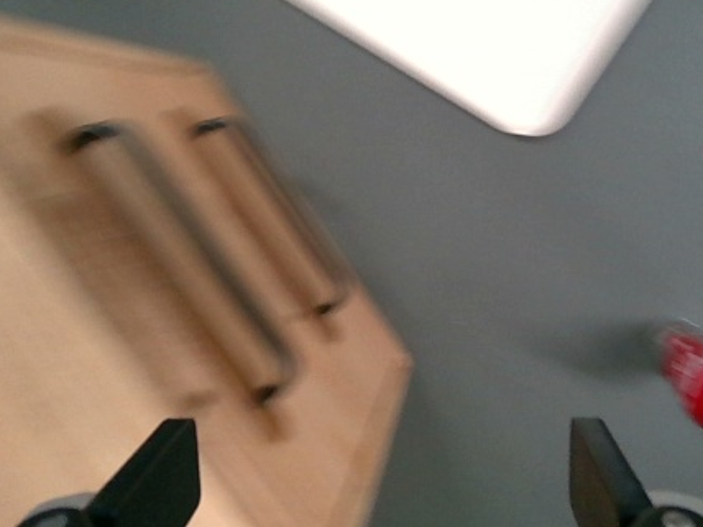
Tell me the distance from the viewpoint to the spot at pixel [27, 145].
317 mm
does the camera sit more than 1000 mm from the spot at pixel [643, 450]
no
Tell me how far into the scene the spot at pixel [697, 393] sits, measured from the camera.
457 mm
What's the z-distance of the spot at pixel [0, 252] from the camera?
284 mm
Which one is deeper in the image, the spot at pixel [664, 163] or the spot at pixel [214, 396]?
the spot at pixel [664, 163]
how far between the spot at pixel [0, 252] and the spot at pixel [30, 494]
105 mm
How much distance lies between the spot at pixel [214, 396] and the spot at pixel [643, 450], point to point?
449 mm
